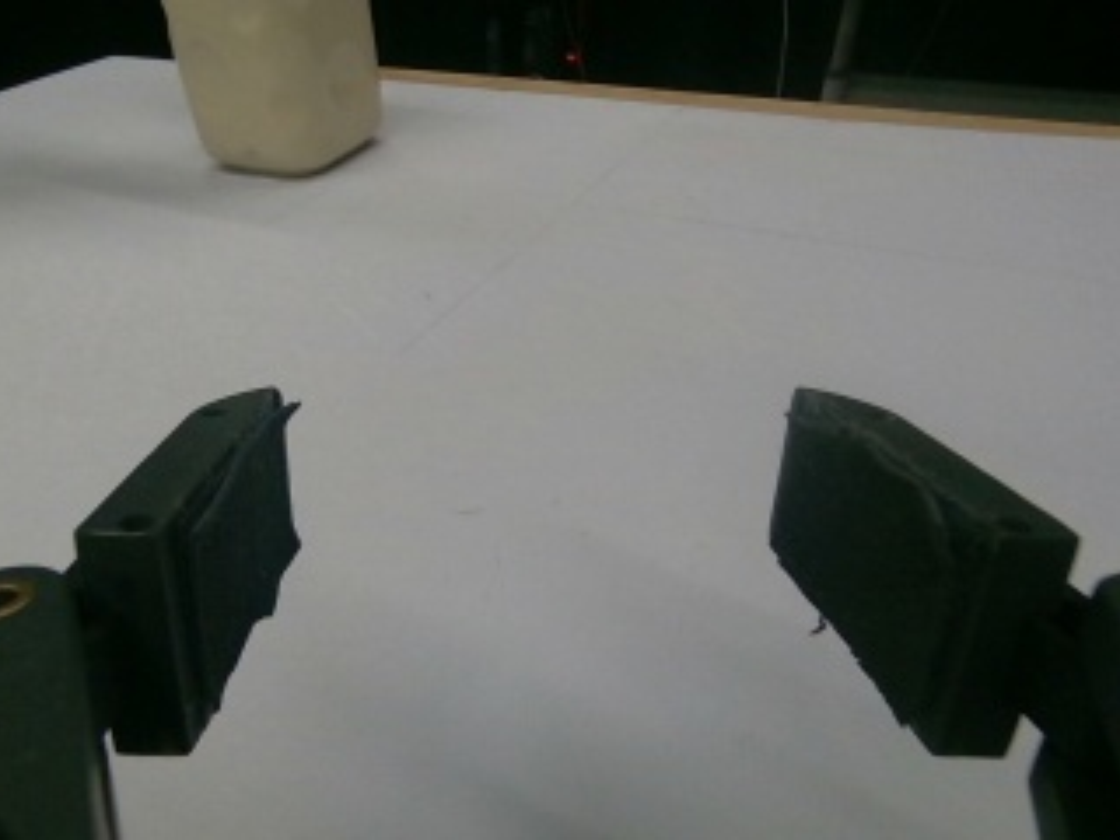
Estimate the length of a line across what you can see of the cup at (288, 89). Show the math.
Real size ≈ 9.5 cm
Endpoints: (187, 89), (379, 89)
Size in the image = 379 - 187 = 192 px
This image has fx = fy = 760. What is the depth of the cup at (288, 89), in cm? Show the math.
Depth = focal length * real size / size in the image = 760 * 9.5 / 192 = 37.6 cm
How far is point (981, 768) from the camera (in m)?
0.129
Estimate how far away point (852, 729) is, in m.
0.137
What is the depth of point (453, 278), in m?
0.286
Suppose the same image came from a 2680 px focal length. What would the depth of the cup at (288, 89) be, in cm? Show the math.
Depth = focal length * real size / size in the image = 2680 * 9.5 / 192 = 132.6 cm
